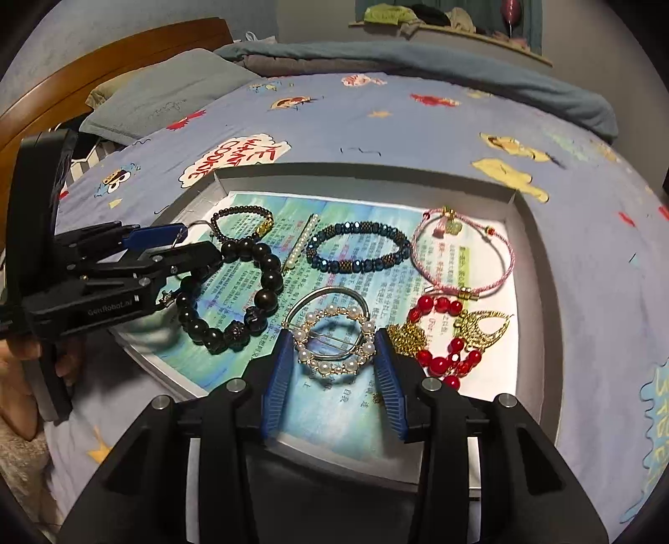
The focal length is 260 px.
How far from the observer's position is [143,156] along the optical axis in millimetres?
407

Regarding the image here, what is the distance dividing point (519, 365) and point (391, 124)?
37.6 cm

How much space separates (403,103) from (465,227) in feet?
1.395

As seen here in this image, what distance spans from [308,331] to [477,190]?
158mm

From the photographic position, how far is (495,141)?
0.304 metres

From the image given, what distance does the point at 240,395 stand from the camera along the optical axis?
0.070 m

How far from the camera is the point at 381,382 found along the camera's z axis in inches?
3.78

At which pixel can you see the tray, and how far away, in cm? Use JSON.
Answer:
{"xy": [527, 234], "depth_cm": 13.2}

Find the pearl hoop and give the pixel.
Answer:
(335, 341)

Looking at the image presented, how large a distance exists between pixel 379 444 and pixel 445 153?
30.8cm

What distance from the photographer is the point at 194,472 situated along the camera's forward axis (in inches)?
3.46

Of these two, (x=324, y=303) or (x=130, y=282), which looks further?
(x=324, y=303)

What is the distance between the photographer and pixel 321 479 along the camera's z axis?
87 mm

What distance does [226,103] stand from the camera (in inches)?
23.27

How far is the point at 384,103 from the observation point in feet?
1.477

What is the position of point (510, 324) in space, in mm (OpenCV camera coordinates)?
(103, 29, 120)

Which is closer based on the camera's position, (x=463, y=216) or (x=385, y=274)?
(x=385, y=274)

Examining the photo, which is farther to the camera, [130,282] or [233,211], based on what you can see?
[233,211]

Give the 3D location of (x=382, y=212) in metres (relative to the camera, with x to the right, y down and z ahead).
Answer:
(0.041, -0.049, 0.197)
